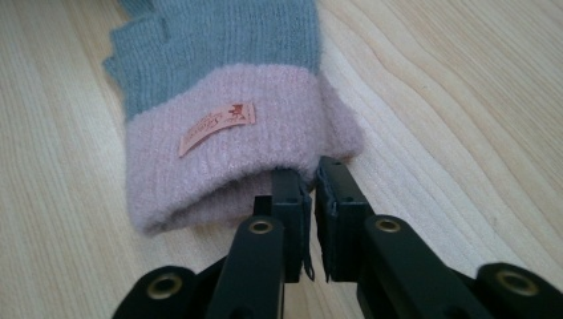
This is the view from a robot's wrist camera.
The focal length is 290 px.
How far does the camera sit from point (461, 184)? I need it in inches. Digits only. 5.6
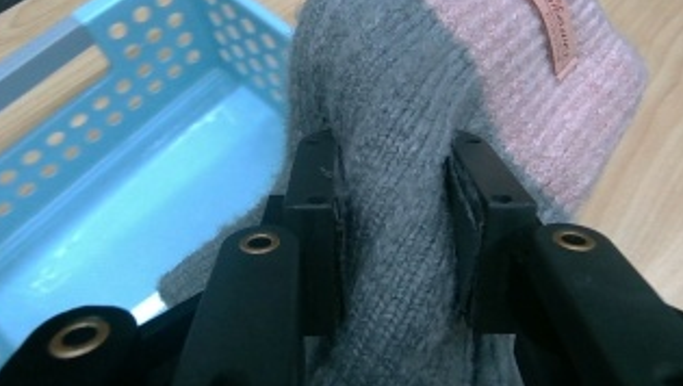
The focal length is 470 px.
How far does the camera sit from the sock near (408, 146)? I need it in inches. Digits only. 3.8
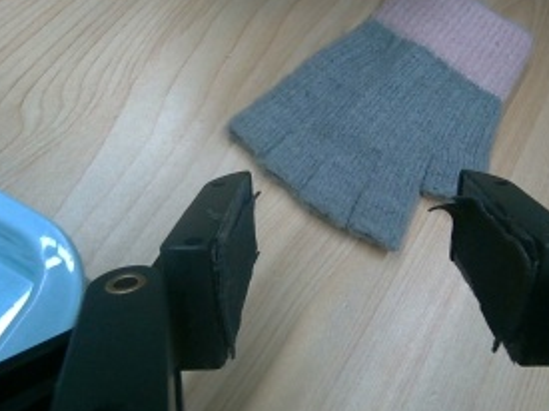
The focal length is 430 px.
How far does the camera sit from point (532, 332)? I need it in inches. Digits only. 2.9
